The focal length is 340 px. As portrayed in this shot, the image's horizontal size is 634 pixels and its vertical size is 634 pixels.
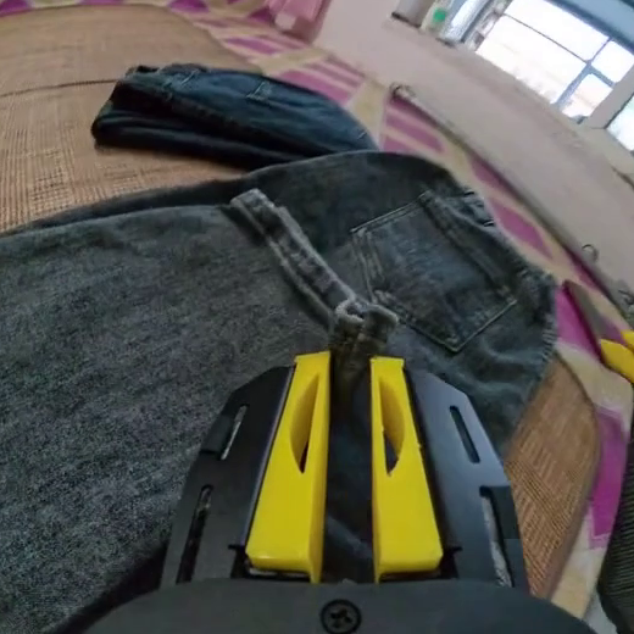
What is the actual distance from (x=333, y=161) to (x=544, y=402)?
0.309 meters

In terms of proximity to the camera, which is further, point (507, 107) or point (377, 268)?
point (507, 107)

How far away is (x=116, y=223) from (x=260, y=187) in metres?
0.117

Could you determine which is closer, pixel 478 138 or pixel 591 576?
pixel 591 576

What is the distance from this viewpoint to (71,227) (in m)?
0.185

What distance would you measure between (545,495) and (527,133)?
1116 mm

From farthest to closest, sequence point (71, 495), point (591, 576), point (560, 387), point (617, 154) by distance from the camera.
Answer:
point (617, 154) > point (560, 387) > point (591, 576) > point (71, 495)

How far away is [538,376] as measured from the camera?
278 mm

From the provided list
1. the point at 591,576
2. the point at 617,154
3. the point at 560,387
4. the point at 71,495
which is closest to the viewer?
the point at 71,495

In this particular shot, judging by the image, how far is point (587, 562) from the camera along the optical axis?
0.179 metres

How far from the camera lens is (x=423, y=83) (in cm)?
107.2

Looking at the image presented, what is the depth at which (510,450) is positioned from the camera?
0.223 meters

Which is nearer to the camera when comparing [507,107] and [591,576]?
[591,576]

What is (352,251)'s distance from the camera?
11.35 inches

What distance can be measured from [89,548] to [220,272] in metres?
0.165

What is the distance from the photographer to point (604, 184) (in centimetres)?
77.5

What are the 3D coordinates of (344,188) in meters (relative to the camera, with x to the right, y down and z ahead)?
(0.024, -0.121, 0.313)

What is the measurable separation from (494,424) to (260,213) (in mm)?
233

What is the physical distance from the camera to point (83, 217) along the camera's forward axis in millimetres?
197

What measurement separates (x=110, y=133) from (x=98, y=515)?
0.313 m

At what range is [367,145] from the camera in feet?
1.302

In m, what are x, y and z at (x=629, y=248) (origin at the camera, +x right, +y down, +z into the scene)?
(0.925, -0.240, 0.755)

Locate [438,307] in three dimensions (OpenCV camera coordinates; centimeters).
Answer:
(10.2, -0.9, 27.9)
